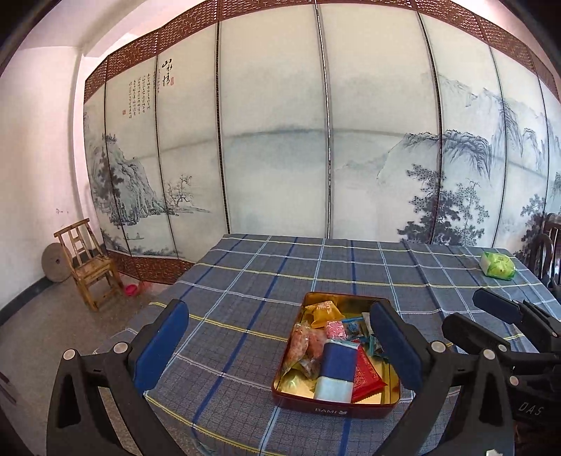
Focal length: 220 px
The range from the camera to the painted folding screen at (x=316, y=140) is 820 mm.
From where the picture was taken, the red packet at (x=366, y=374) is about 268 mm away.
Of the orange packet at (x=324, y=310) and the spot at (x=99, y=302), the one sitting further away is the spot at (x=99, y=302).
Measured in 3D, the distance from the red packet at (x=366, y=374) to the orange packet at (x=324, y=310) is 155 mm.
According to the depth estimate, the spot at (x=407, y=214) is 822 mm from the camera.
